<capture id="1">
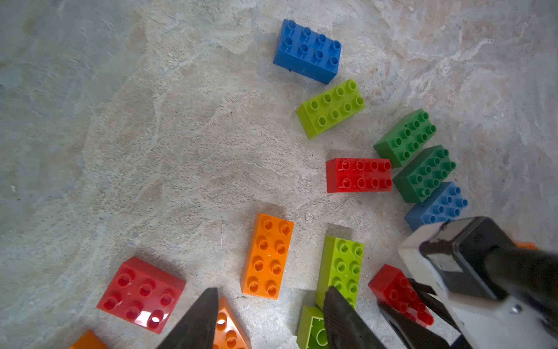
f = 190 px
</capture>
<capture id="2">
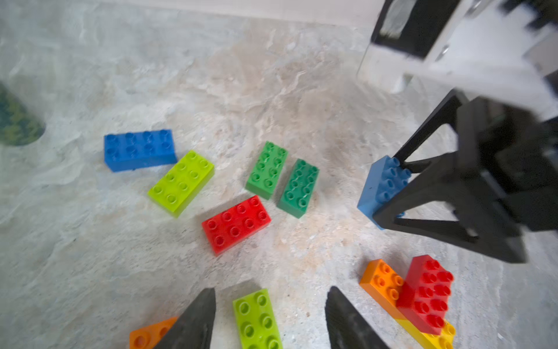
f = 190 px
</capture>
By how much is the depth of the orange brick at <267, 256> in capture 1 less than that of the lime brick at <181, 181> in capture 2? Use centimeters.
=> 3.4 centimeters.
